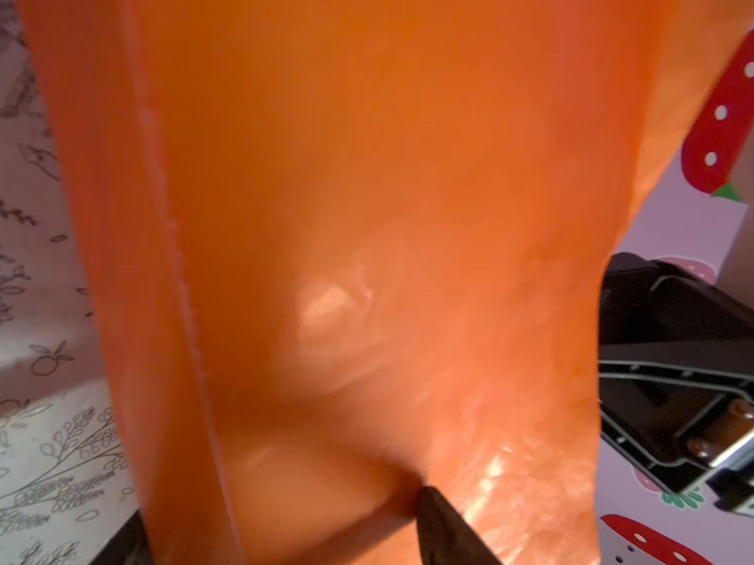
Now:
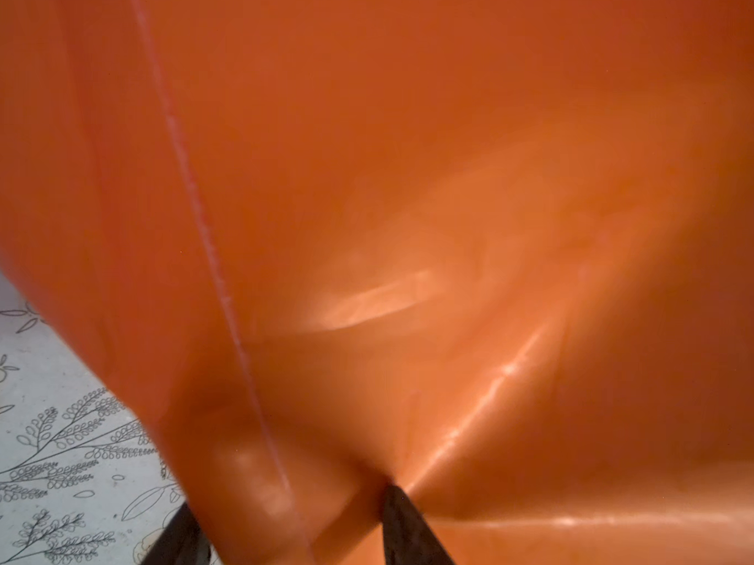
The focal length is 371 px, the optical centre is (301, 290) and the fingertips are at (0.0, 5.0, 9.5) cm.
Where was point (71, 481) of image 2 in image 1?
[79, 500]
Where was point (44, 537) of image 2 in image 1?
out of view
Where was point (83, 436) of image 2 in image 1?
[110, 442]
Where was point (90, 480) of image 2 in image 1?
[99, 497]
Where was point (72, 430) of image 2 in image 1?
[102, 435]
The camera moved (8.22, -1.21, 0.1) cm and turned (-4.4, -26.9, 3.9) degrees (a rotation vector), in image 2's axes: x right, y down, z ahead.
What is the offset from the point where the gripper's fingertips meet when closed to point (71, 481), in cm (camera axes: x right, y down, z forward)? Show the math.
Same point in image 1: (79, 500)
Lens distortion: small
Corrected for the turn = (79, 500) rotated by (4.4, 26.9, -3.9) degrees = (290, 446)
Disparity in x = 290 - 71 = 219 px
Pixels from centre = 290 - 301 = -11 px
Depth = (focal length * move right - pixels from centre * move ahead) / disparity = (371 * 8.22 - (-11) * 0.1) / 219 = (3049.62 - (-1.1)) / 219 = 3050.72 / 219 = 13.9 cm
Right of the camera ~ -8.6 cm
Down from the camera ~ 6.7 cm
Offset = (right, down, depth) - fingertips = (-8.6, 6.7, 13.9) - (0.0, 5.0, 9.5) = (-8.6, 1.7, 4.4) cm
Between the fingers? no
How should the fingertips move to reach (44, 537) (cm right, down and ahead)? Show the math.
Same point in image 1: out of view, so can't triangulate
Depth by eye ~ 14.4 cm
Right of the camera ~ -10.0 cm
Down from the camera ~ 9.0 cm
Offset = (right, down, depth) - fingertips = (-10.0, 9.0, 14.4) - (0.0, 5.0, 9.5) = (-10.0, 4.0, 4.9) cm
Between the fingers? no
